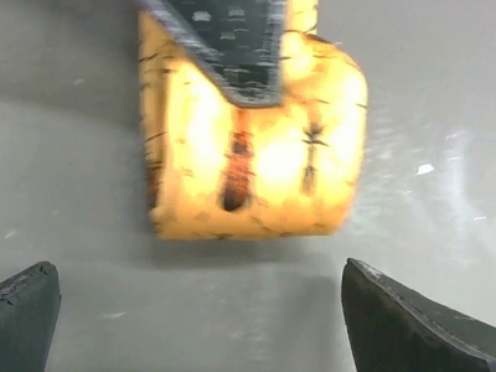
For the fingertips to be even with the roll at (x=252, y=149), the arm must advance 1.1 cm.
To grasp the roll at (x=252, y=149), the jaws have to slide right.
